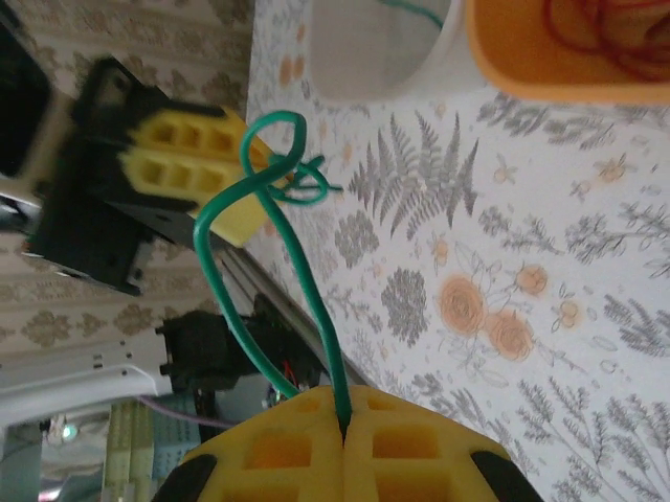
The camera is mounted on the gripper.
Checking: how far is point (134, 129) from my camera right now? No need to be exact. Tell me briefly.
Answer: Roughly 17 centimetres from the viewpoint.
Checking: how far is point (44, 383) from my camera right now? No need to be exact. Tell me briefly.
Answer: Roughly 39 centimetres from the viewpoint.
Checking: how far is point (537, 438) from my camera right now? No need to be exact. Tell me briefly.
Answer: Roughly 23 centimetres from the viewpoint.
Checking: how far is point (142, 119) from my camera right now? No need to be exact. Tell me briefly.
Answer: Roughly 17 centimetres from the viewpoint.
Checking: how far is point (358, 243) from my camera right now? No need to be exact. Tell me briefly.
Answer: Roughly 39 centimetres from the viewpoint.
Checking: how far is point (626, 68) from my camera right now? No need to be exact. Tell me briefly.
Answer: Roughly 18 centimetres from the viewpoint.
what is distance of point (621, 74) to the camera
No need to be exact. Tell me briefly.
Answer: Roughly 18 centimetres from the viewpoint.
